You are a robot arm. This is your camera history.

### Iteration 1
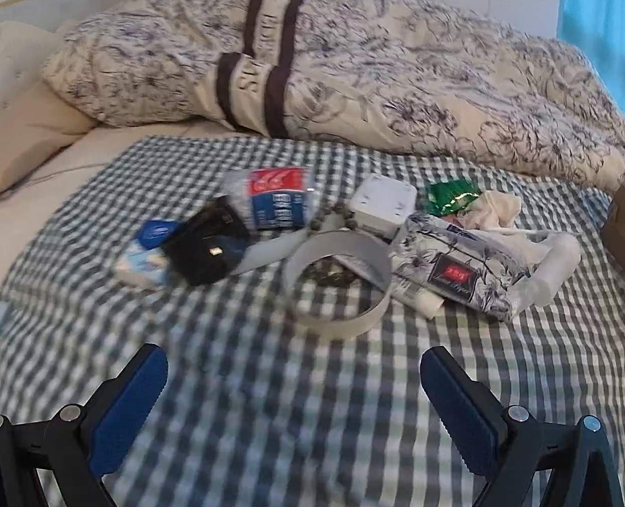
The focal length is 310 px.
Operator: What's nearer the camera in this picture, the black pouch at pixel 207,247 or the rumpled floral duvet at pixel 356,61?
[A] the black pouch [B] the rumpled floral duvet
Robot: [A] the black pouch
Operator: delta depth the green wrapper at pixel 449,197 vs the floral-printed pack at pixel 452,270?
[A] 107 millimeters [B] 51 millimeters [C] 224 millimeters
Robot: [A] 107 millimeters
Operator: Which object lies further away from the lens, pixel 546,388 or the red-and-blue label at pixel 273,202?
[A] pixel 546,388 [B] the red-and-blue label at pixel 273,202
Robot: [B] the red-and-blue label at pixel 273,202
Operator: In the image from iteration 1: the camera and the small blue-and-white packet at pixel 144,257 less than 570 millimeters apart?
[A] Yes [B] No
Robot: [A] Yes

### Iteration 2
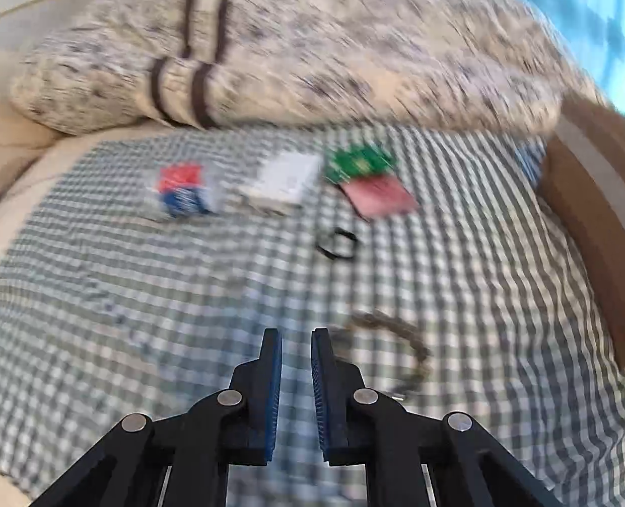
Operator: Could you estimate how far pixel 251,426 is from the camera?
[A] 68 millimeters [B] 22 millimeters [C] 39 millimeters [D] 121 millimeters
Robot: [A] 68 millimeters
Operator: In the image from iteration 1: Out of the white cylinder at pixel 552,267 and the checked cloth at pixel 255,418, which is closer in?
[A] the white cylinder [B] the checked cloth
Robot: [B] the checked cloth
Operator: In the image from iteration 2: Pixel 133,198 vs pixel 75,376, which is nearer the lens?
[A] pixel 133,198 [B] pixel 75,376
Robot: [B] pixel 75,376

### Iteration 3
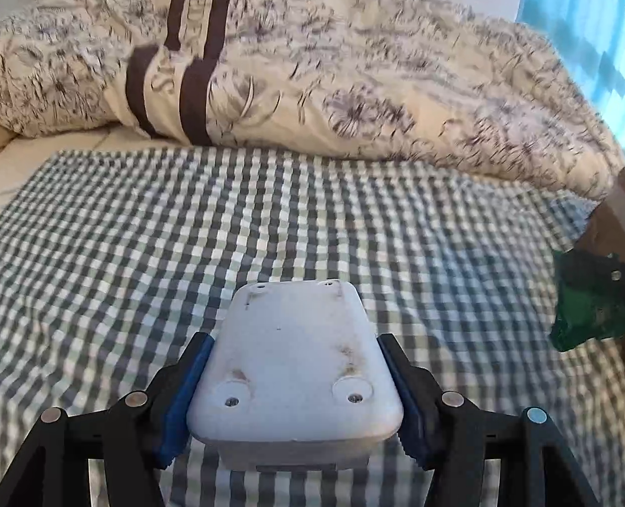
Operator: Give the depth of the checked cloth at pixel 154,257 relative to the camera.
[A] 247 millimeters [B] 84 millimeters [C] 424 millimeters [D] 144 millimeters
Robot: [A] 247 millimeters
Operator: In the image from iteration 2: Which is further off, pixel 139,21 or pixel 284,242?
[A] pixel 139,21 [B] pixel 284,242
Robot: [A] pixel 139,21
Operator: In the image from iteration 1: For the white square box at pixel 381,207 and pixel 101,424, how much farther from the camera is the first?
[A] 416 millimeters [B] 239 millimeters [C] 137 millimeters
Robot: [B] 239 millimeters
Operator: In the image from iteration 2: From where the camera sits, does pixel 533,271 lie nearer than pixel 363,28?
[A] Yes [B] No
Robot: [A] Yes
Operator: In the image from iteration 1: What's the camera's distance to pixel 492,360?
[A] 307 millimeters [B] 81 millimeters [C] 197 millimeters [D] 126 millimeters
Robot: [C] 197 millimeters
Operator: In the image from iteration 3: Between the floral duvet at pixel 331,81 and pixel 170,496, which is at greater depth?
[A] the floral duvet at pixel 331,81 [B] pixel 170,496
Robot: [A] the floral duvet at pixel 331,81
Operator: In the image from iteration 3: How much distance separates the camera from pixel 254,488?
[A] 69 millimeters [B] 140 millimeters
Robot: [B] 140 millimeters
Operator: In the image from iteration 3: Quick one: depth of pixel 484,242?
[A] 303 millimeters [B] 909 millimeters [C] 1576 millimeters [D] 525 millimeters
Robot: [A] 303 millimeters
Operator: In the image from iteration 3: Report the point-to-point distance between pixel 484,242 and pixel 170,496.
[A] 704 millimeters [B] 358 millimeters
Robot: [B] 358 millimeters
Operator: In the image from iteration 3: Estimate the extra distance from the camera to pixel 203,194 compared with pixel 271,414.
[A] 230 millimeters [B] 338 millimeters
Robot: [A] 230 millimeters
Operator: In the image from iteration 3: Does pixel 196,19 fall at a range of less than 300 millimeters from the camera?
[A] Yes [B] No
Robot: [B] No
